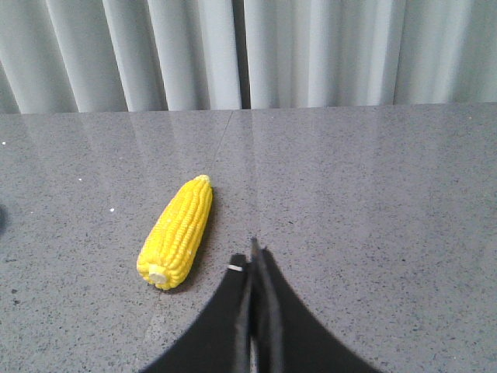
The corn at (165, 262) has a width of 4.8 cm.
